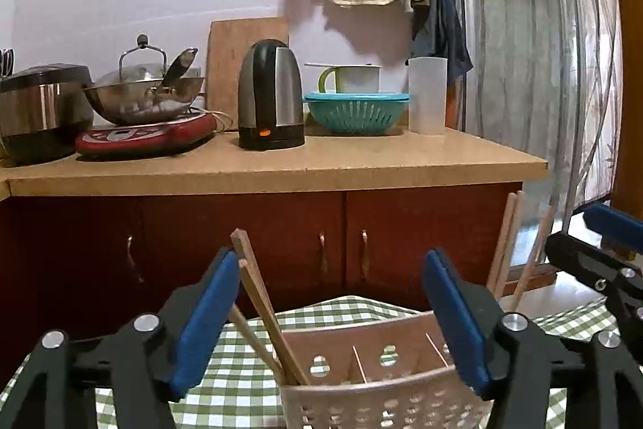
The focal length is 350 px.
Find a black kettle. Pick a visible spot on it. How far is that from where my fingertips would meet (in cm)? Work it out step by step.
Where the fingertips would meet: at (331, 258), depth ≈ 13.1 cm
Black kettle: at (272, 95), depth ≈ 68.3 cm
Forward = object depth - fingertip depth = 68.3 - 13.1 = 55.2 cm
Right of the fingertips ≈ -12.2 cm
Down from the fingertips ≈ -18.2 cm
Total distance = √(forward² + right² + down²) = √(55.2² + (-12.2)² + (-18.2)²) = 59.4 cm
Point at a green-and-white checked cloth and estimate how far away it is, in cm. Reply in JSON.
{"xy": [232, 417], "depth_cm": 28.3}
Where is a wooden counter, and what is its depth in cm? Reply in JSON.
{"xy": [277, 165], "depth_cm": 58.9}
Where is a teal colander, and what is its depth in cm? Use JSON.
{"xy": [358, 112], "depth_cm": 84.6}
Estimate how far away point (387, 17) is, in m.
1.067
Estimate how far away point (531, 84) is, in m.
1.425
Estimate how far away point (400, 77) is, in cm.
111.6
